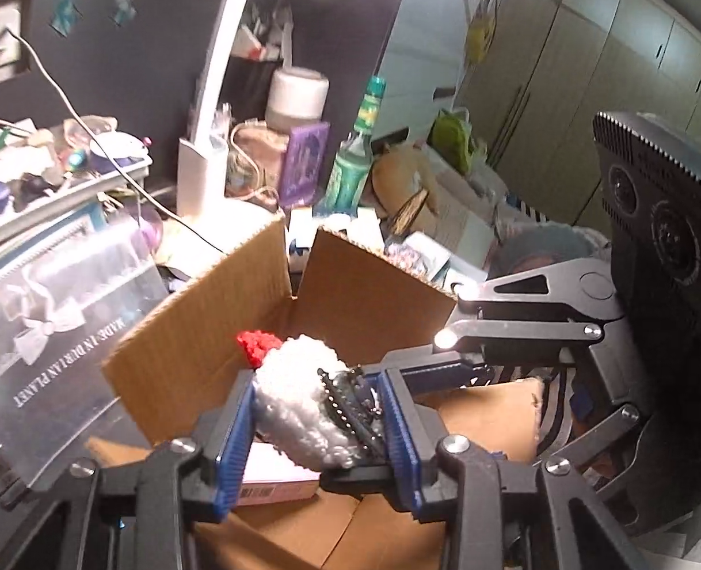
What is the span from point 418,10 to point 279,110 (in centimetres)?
71.7

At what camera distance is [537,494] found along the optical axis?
0.212 feet

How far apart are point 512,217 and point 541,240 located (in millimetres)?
449

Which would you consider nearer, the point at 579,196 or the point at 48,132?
the point at 48,132

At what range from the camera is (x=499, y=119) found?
2235 mm

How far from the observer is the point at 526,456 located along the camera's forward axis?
16.4cm

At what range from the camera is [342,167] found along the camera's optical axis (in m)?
0.446

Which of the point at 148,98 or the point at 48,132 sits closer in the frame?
the point at 48,132

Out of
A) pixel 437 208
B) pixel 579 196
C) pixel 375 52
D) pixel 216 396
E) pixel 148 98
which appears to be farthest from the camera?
pixel 579 196

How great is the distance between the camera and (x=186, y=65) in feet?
1.332

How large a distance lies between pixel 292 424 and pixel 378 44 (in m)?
0.540

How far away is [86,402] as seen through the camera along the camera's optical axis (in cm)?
22.3

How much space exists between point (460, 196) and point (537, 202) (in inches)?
62.24

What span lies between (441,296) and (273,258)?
0.365 ft

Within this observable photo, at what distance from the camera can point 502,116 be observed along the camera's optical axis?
2.215 meters

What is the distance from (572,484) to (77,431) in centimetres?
32.6

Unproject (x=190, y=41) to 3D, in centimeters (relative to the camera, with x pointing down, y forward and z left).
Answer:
(-35.5, 38.2, 22.2)

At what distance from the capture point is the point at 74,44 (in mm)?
239

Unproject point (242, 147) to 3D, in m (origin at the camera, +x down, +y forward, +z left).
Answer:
(-0.215, 0.498, 0.165)

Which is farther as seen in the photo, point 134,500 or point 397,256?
point 397,256

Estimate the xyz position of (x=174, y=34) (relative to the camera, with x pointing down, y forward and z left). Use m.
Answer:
(-0.352, 0.352, 0.234)

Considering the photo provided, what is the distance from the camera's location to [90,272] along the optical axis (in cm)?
23.3

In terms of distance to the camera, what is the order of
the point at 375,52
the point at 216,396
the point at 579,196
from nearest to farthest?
the point at 216,396 → the point at 375,52 → the point at 579,196
